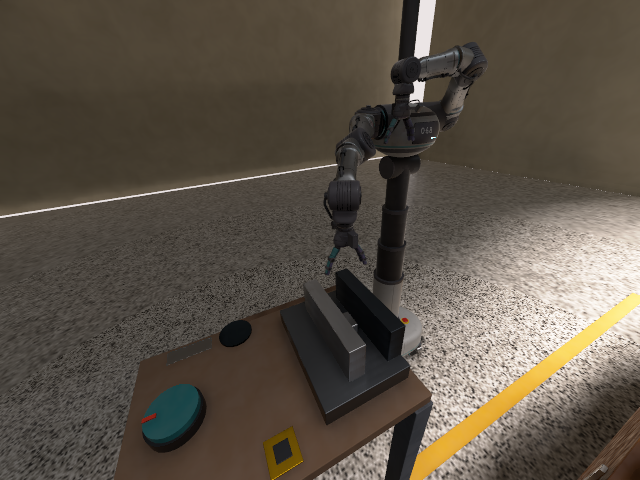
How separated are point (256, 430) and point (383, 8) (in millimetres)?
8162

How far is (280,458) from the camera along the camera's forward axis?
16.58 inches

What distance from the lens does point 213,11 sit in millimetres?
4492

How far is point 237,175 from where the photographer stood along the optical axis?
19.270ft

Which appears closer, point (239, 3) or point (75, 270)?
point (75, 270)

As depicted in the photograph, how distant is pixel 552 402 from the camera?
1.201 m

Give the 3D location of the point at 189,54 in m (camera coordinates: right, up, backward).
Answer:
(-2.541, 3.612, -4.595)

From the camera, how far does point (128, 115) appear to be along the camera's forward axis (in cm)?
457.9

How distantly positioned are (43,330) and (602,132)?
713.8 cm

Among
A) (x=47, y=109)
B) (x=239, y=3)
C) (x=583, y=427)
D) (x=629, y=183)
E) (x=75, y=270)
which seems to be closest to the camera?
(x=583, y=427)

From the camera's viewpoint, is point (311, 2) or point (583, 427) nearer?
point (583, 427)

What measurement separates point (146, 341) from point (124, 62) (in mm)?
5242

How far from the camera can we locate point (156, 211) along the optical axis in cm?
412.6

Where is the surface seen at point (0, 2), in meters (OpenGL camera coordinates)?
(-4.724, 3.511, -3.489)

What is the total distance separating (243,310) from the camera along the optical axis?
189.6cm

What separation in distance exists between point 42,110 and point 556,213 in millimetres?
8231

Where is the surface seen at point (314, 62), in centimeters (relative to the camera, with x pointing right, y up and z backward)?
(-13.0, 419.5, -557.7)

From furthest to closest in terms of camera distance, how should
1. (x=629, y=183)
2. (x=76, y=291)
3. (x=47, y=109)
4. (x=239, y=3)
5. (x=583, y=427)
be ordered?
(x=239, y=3) → (x=47, y=109) → (x=629, y=183) → (x=76, y=291) → (x=583, y=427)

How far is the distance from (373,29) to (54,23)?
618.7 centimetres

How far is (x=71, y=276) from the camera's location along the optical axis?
97.35 inches

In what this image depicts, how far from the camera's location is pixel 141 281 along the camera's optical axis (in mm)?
2323

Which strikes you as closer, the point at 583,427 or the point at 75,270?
the point at 583,427

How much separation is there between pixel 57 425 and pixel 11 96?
222.13 inches
